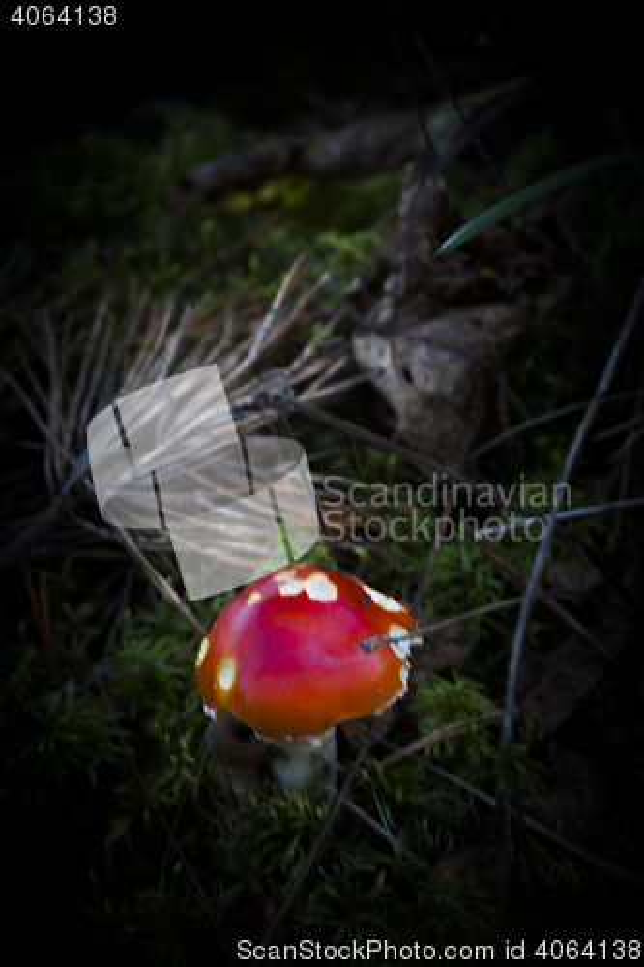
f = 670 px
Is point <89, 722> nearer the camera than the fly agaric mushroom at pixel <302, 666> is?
No
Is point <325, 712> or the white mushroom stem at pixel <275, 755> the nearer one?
Point <325, 712>
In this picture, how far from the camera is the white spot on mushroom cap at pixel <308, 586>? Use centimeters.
Around 19.8cm
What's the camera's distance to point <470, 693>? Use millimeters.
Around 224mm
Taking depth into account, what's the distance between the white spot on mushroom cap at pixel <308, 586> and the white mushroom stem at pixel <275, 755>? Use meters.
Around 0.059m
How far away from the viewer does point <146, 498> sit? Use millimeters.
Around 250mm
